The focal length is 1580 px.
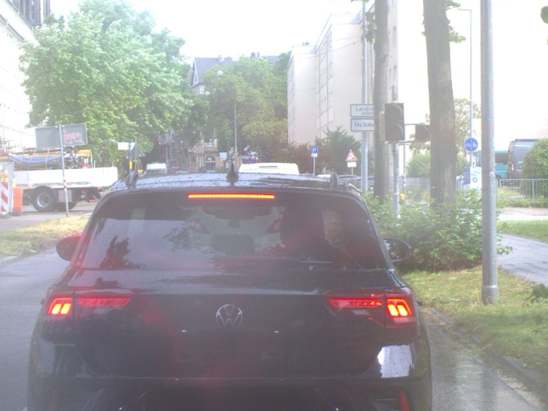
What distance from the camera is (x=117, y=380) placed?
6403mm

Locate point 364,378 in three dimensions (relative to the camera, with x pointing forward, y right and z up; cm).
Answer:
(642, 37, -70)

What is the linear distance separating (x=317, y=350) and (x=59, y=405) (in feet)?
3.53

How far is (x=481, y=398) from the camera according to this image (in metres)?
6.40

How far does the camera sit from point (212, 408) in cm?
627

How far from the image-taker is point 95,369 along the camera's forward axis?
6.37 meters

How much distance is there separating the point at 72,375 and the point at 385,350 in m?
1.28

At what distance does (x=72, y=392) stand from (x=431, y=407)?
1.46 metres

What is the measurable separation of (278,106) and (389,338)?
3489 cm

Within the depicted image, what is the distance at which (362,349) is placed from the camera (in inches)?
250

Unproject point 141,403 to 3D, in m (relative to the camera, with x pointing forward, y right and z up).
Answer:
(6.44, -0.54, -0.80)

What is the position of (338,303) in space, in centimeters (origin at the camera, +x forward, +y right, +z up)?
(645, 27, -40)

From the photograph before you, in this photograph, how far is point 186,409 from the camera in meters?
6.32

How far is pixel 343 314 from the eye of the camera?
647 cm

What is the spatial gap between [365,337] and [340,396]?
26 centimetres

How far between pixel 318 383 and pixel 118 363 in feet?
2.71

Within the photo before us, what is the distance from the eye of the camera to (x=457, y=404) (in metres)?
6.34

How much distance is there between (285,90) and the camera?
41.0 meters
